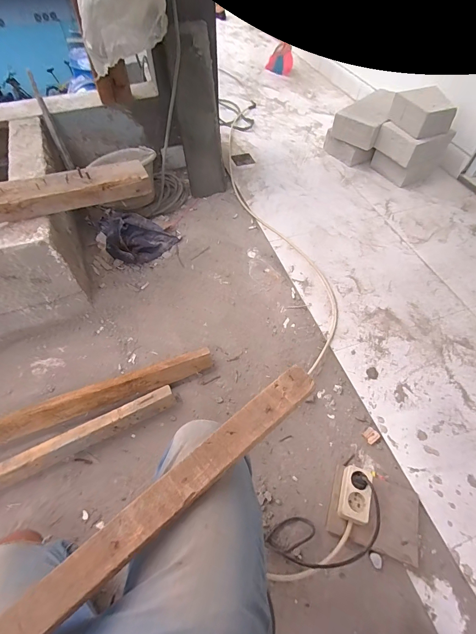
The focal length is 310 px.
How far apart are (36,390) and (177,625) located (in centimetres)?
72.0

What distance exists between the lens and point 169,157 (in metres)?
1.44

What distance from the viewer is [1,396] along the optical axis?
0.85 metres

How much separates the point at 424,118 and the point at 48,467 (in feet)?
5.57

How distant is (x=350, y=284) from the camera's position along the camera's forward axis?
3.547ft

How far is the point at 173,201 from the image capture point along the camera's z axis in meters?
1.31

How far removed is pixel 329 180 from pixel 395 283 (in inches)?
24.83

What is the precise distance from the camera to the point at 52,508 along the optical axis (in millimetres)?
709

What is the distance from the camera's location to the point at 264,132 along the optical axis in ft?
5.54

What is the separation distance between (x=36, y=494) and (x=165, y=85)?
140.5 cm

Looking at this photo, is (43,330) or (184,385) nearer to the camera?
(184,385)

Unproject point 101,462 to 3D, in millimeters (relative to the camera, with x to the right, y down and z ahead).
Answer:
(-334, 356, 768)

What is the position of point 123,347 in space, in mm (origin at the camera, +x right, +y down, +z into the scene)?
(-343, 91, 942)

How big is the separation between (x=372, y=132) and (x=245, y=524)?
1534 mm

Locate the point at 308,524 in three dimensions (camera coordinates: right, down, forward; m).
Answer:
(0.154, 0.453, 0.685)

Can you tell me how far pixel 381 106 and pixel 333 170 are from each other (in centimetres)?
29.5

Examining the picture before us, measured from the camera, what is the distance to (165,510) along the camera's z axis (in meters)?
0.42

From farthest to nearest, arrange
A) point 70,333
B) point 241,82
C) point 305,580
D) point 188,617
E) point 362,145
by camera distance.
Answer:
point 241,82 > point 362,145 > point 70,333 > point 305,580 > point 188,617

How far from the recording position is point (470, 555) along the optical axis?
656 mm

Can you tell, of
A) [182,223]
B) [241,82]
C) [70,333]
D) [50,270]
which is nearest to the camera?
[50,270]

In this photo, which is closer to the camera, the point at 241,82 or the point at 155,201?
the point at 155,201

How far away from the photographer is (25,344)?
94.2 centimetres

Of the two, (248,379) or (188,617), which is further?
(248,379)
